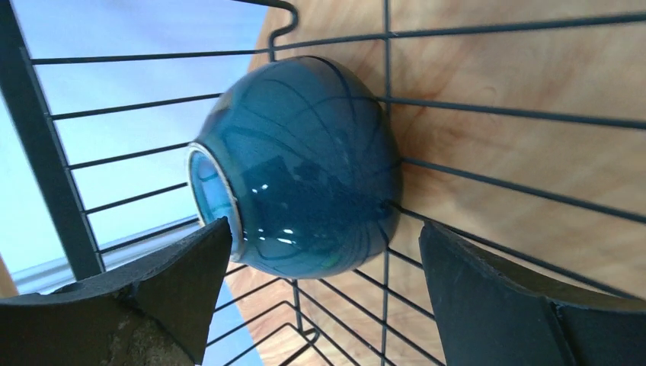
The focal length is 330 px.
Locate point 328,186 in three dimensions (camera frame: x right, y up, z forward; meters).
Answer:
(0.000, 0.000, 0.132)

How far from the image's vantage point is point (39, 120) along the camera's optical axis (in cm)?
16.2

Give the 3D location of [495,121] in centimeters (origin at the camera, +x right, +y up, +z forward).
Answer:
(6.8, 2.6, 13.3)

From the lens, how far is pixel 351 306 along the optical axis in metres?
0.257

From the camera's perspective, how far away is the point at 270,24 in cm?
23.7

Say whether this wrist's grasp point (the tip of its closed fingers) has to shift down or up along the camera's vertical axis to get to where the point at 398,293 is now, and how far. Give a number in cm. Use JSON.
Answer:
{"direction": "down", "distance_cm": 5.1}

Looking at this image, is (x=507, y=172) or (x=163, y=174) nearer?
(x=507, y=172)

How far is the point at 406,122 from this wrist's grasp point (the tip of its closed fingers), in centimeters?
6.7

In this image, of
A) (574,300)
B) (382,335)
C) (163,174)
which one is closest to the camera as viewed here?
(574,300)

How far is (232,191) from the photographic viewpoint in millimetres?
129

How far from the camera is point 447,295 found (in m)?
0.116

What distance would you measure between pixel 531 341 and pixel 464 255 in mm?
35

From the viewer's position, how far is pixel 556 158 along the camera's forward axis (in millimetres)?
120

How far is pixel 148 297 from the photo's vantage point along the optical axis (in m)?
0.079

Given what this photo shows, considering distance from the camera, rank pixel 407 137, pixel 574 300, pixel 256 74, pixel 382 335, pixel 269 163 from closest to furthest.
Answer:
pixel 574 300 → pixel 269 163 → pixel 256 74 → pixel 407 137 → pixel 382 335

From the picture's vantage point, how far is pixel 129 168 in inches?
13.78

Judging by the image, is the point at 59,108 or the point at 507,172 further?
the point at 59,108

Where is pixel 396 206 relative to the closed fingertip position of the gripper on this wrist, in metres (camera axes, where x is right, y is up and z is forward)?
(0.034, 0.008, 0.010)

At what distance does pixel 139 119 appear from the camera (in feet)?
0.982

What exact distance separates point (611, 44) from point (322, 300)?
0.842 ft

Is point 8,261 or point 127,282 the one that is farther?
point 8,261

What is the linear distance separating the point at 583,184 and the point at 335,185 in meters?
0.090

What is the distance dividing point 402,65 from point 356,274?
0.486ft

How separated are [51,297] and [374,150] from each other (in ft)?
0.381

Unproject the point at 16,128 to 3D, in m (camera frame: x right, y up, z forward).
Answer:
(-0.152, 0.028, 0.158)

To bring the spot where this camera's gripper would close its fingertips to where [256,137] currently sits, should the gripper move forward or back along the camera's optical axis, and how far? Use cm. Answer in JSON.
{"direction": "back", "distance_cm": 2.0}

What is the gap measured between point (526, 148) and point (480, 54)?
1.64 inches
